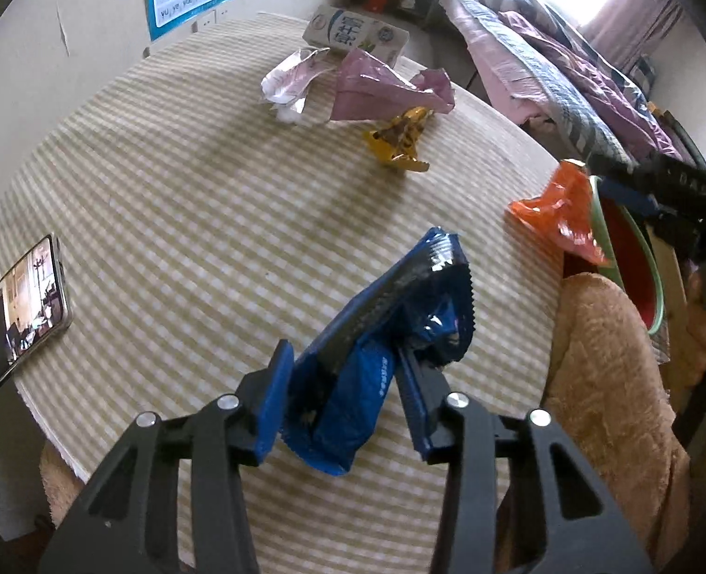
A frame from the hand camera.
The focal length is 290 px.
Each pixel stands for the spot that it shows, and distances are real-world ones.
### Distance between the spot at pixel (567, 375) and the spot at pixel (132, 114) please
Tell me briefly.
roughly 0.436 metres

### the spot at pixel (526, 80) vs the spot at pixel (487, 281), which is further away
Tell me briefly.
Probably the spot at pixel (526, 80).

### If you stretched a string from the spot at pixel (430, 468) straight to the spot at pixel (526, 80), how long would it be? Tell me briefly.
Estimated: 0.651 metres.

### camera to the spot at pixel (430, 468) distance pls
Tell me briefly.
Depth: 0.141 metres.

### Of the spot at pixel (132, 114) and the spot at pixel (412, 282), is the latter farther from the camera? (Y/N)
N.

### Which object lies further away from the lens, the spot at pixel (154, 266) or the spot at pixel (567, 375)? Answer in a sentence.
My answer is the spot at pixel (567, 375).

### what's the real distance the spot at pixel (487, 281) to the spot at pixel (412, 282)
Tell me briefly.
roughly 0.123 metres

